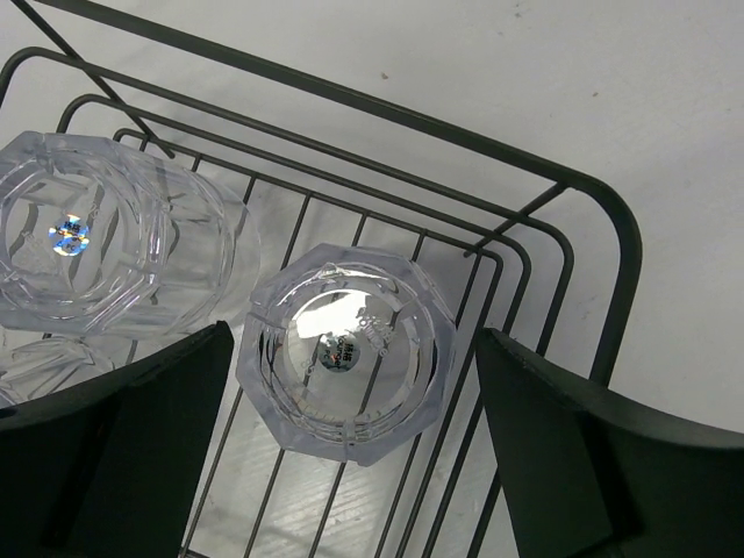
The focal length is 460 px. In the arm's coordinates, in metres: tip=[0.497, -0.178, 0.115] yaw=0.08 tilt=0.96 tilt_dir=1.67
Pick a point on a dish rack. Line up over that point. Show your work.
Dish rack: pixel (388, 208)
Where the gripper would land: (352, 336)
Offset right in the picture ~ 0.010 m
Offset up in the picture ~ 0.066 m
Picture right, in the arm's axes = (cos(yaw), sin(yaw)) = (cos(0.08), sin(0.08)) = (0.997, 0.080)
Picture up, in the arm's axes = (-sin(yaw), cos(yaw)) = (-0.080, 0.997)
Move = offset right * picture right + offset up * picture up = 0.010 * (0.997, 0.080) + 0.066 * (-0.080, 0.997) = (0.005, 0.067) m
New position = tip + move = (0.497, -0.178) + (0.005, 0.067) = (0.502, -0.111) m
Distance to move = sqrt(0.005**2 + 0.067**2) = 0.067 m
Lined up already (within 0.02 m)? 0.067 >= 0.02, so no
